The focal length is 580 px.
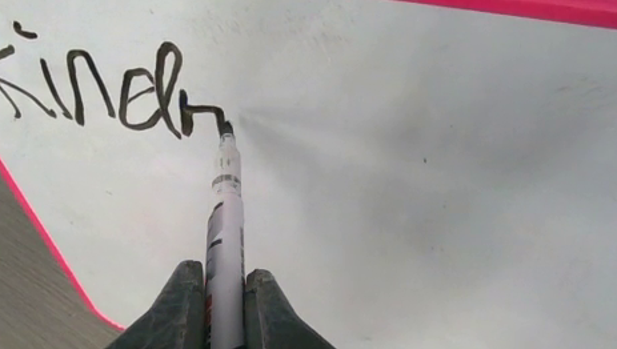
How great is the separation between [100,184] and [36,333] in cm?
26.2

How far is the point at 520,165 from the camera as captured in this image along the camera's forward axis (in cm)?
17.1

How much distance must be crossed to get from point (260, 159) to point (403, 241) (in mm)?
60

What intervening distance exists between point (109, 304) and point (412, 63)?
273 millimetres

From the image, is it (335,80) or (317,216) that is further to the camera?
(317,216)

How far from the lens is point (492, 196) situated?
0.184 m

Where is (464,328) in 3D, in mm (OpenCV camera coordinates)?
(63, 63, 242)

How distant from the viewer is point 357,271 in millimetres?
235

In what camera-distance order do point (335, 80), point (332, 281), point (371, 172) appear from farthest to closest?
point (332, 281), point (371, 172), point (335, 80)

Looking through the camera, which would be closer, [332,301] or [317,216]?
[317,216]

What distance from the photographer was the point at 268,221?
22.8 cm

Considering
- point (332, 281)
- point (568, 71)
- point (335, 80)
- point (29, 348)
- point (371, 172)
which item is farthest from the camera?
point (29, 348)

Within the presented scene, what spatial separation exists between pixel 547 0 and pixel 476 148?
0.152 feet

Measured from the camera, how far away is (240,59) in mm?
171

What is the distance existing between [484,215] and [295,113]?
6.9cm

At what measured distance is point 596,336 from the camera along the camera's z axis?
0.720 feet

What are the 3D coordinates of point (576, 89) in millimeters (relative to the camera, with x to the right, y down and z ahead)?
(64, -20, 149)

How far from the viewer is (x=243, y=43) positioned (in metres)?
0.167

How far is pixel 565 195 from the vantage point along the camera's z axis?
6.90 inches

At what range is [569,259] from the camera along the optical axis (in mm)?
195

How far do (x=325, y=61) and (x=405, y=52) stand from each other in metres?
0.022

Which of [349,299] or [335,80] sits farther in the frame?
[349,299]

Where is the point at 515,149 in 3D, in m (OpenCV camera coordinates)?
(0.056, -0.006, 0.168)
